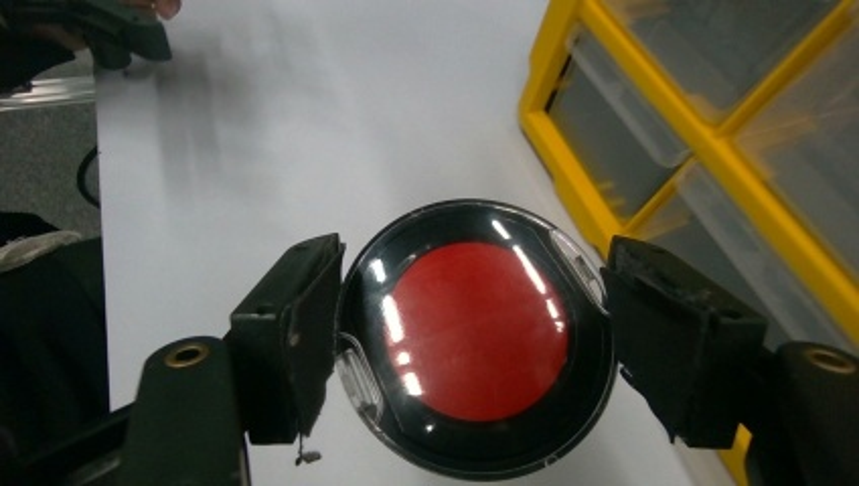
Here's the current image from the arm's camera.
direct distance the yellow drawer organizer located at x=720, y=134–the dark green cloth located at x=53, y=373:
402 millimetres
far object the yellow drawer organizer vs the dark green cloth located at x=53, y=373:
the dark green cloth
